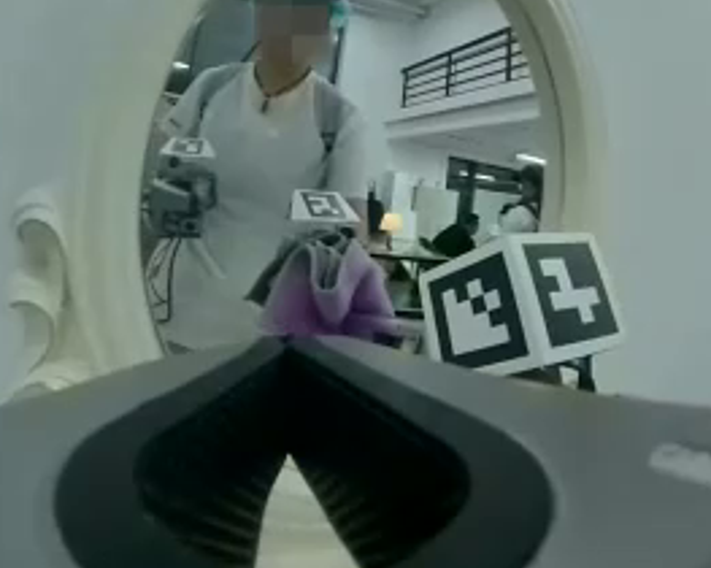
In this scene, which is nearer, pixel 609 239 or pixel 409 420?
pixel 409 420

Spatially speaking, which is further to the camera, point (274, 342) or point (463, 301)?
point (463, 301)

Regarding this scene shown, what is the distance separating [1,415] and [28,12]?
292 mm

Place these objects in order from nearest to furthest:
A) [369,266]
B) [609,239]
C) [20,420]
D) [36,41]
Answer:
[20,420] < [36,41] < [369,266] < [609,239]

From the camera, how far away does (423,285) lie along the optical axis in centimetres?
24.3

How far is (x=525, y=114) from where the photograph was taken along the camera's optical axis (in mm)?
452

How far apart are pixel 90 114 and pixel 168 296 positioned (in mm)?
157

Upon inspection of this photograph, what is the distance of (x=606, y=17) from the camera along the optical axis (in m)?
0.429

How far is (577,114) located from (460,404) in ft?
1.519

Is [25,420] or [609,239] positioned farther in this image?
[609,239]

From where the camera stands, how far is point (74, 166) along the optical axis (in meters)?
0.234

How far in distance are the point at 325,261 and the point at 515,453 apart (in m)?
0.275

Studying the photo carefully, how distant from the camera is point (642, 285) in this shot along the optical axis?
562mm

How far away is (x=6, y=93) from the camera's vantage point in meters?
0.199

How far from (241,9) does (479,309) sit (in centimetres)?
29.3

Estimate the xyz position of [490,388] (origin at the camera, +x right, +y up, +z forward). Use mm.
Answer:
(30, -24, 96)

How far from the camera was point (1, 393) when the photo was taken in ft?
0.852

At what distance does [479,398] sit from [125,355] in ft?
0.897

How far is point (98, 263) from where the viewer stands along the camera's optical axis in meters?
0.256

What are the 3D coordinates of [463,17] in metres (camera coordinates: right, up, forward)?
(0.131, 0.279, 0.384)

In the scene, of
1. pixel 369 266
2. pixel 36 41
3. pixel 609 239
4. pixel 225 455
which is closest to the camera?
pixel 225 455

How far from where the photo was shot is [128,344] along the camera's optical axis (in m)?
0.282

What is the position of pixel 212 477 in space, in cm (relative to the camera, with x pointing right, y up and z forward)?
(-2.8, -4.3, 8.6)
